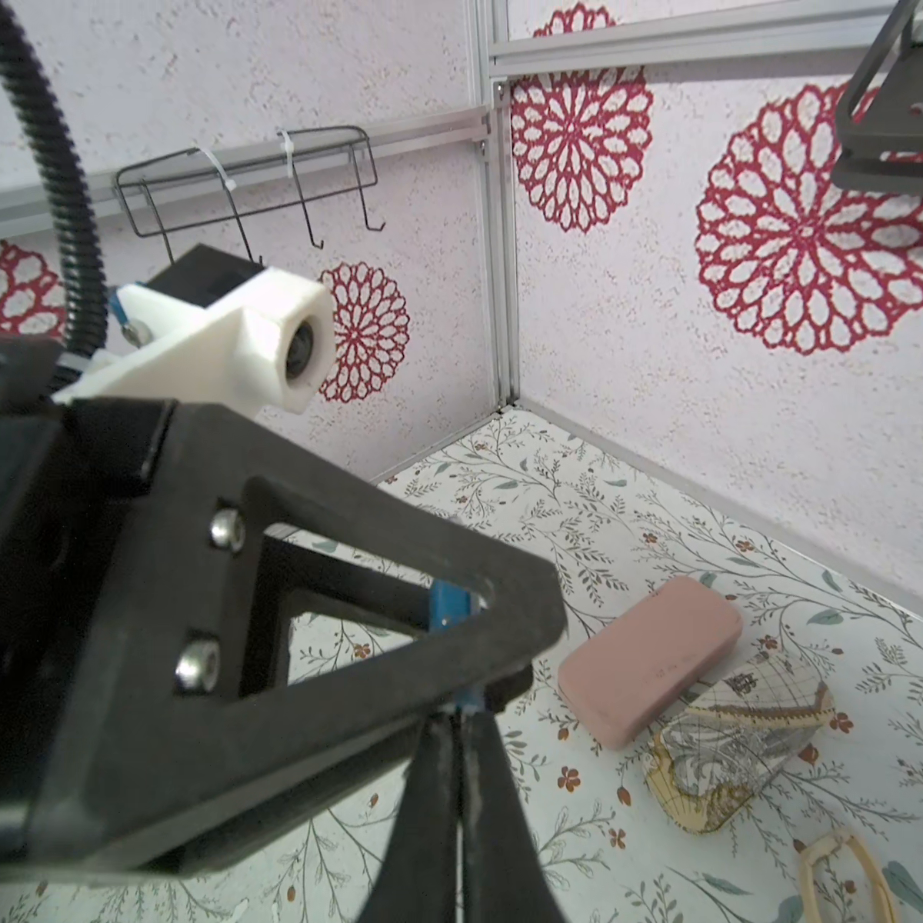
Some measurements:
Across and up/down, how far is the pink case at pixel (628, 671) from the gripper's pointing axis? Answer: 0.136 meters right; 0.245 meters down
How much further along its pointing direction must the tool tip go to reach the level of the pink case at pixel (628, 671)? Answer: approximately 0.230 meters
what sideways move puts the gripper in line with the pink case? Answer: 0.136 meters right
